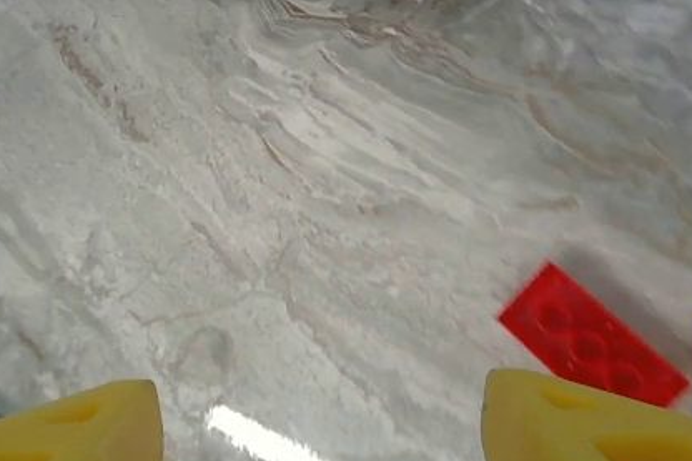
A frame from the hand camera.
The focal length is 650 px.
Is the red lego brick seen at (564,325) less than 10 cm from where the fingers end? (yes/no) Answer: no
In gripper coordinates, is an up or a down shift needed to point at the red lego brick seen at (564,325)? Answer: down
